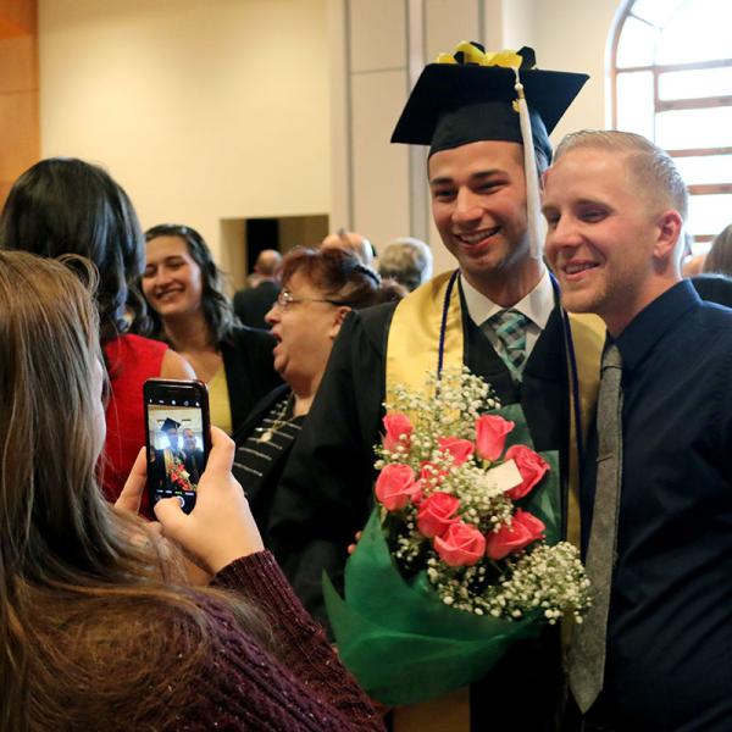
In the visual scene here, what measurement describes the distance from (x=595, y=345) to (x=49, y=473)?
1.26 m

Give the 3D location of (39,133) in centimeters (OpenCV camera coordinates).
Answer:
(-391, -278, 1259)

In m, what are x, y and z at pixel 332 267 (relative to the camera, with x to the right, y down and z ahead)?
(-0.10, -0.30, 3.17)

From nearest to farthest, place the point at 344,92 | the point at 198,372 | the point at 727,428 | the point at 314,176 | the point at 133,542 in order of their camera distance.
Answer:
the point at 133,542 < the point at 727,428 < the point at 198,372 < the point at 344,92 < the point at 314,176

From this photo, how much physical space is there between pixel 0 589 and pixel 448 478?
82cm

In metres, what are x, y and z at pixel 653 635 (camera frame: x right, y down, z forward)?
(0.45, 0.43, 1.66)

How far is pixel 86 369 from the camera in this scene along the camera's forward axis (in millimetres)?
1071

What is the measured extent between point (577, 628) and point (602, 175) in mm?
766

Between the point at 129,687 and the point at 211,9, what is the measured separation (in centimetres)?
1158

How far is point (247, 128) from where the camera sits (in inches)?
455

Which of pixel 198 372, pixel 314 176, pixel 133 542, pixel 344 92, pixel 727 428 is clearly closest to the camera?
pixel 133 542

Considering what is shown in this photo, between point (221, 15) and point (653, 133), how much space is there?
16.0 feet

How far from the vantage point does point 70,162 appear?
2135mm

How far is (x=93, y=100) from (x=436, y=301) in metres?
11.0

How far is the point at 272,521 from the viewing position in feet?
7.00

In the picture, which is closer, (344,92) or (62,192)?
(62,192)

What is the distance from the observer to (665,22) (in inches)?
399

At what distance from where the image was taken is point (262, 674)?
1023 mm

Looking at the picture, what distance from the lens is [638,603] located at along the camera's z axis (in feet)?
5.51

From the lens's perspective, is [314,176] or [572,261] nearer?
[572,261]

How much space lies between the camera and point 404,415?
1.83 m

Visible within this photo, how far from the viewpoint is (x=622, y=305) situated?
182cm
